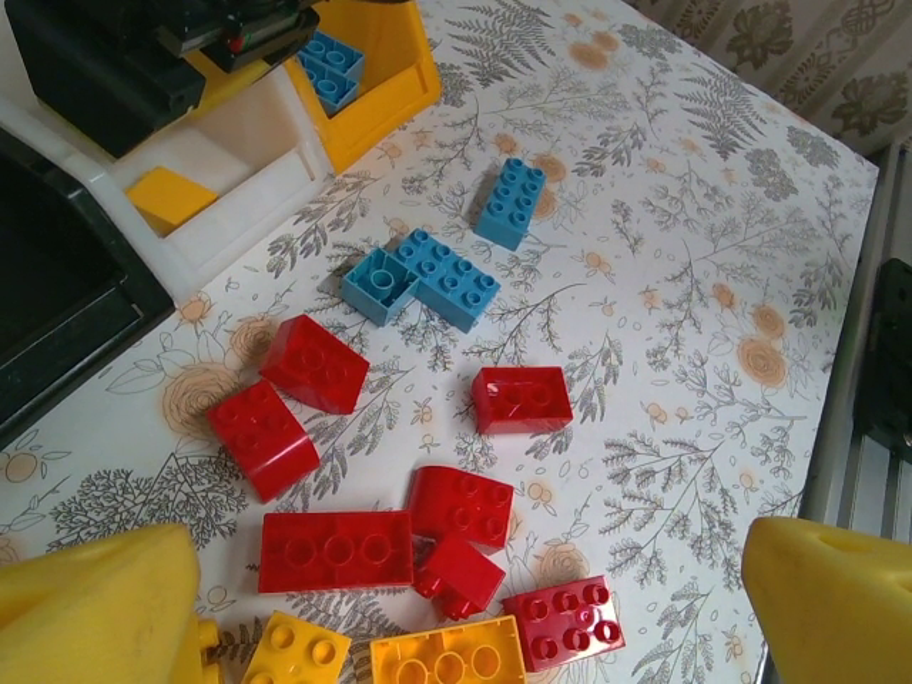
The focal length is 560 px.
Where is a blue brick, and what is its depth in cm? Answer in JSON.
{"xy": [332, 63], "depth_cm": 38.2}
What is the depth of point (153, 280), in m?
0.254
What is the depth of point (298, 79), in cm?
29.7
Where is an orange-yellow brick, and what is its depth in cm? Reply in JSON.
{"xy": [446, 659], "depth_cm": 23.2}
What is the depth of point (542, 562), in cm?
28.1
